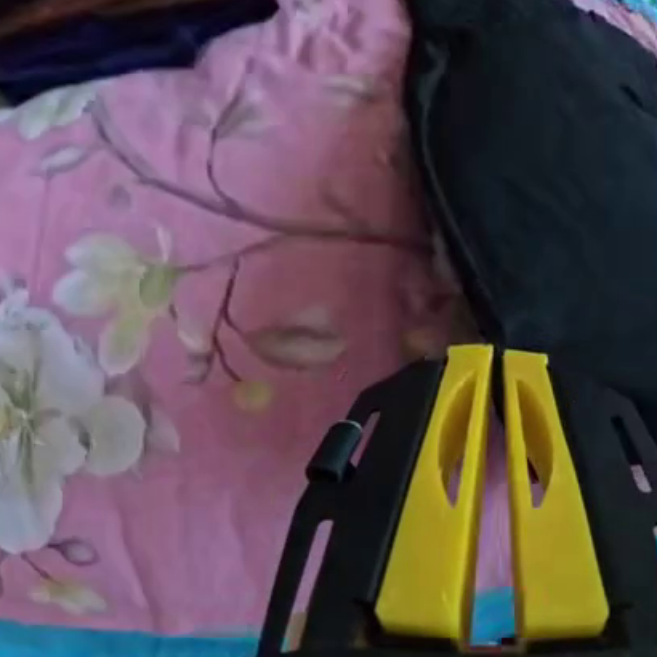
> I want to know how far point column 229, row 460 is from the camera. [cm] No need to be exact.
~24 centimeters.
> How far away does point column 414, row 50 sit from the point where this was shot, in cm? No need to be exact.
~38 centimeters.
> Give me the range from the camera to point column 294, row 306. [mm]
~280 millimeters.
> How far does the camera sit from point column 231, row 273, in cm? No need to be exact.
~28 centimeters.
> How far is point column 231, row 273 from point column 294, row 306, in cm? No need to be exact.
~4 centimeters.
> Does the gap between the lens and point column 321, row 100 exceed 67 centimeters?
No.
